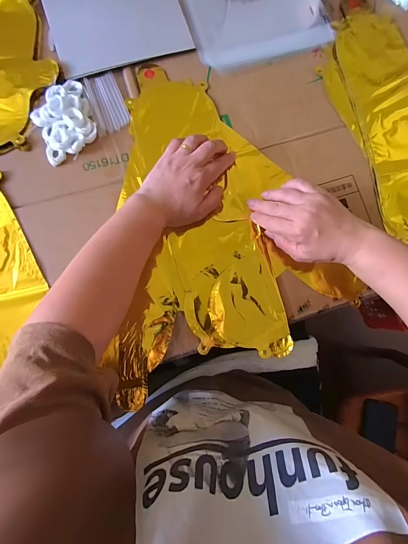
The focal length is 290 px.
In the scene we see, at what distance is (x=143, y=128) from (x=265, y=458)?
0.426 metres

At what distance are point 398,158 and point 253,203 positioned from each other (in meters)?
0.230

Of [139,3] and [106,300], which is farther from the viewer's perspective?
[139,3]

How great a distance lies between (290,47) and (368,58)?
0.392ft

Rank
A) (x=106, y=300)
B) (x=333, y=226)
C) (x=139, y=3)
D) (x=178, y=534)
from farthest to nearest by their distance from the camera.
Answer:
(x=139, y=3) → (x=333, y=226) → (x=106, y=300) → (x=178, y=534)

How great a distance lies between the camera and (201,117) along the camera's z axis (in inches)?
16.79

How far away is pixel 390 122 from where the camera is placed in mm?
429

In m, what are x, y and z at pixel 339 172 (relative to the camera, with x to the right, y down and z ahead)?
(0.199, -0.145, 0.429)

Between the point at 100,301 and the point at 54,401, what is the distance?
8.7 centimetres

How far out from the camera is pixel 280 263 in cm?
40.5

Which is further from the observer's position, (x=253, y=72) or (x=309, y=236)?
(x=253, y=72)

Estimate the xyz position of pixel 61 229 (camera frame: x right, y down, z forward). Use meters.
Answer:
(-0.187, -0.056, 0.384)

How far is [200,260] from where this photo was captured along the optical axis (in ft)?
1.320

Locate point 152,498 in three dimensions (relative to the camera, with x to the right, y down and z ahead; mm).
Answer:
(-39, 172, 222)

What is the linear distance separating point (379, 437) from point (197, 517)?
27.50 inches

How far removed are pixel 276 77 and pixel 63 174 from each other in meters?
0.345

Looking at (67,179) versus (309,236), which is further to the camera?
(67,179)

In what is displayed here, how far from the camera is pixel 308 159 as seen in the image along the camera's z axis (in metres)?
0.429

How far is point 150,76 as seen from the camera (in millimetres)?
427

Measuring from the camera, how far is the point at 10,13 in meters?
0.432

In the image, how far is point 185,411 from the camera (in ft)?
1.187

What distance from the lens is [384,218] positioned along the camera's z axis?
423 mm

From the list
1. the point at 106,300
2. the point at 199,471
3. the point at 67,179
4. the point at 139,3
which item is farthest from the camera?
the point at 139,3
